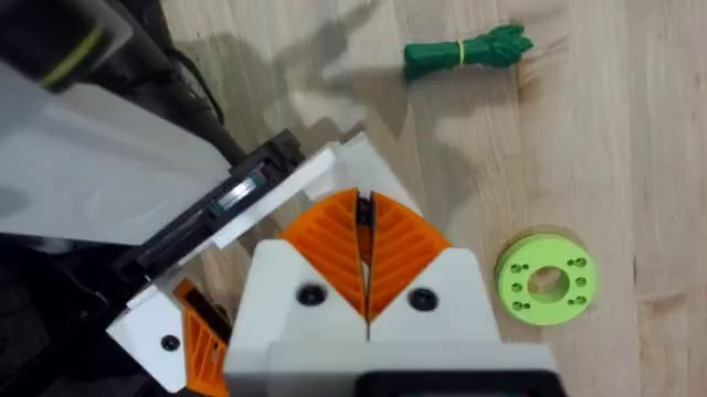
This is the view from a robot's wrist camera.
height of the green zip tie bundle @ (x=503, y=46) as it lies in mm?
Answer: 24 mm.
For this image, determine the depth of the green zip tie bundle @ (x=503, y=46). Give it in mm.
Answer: 325 mm.
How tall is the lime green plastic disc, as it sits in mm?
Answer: 22 mm.
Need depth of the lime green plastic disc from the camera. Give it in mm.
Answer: 373 mm.
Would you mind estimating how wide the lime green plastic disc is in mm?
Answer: 89 mm.
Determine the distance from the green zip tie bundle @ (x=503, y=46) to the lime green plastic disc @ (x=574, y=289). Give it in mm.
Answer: 229 mm.
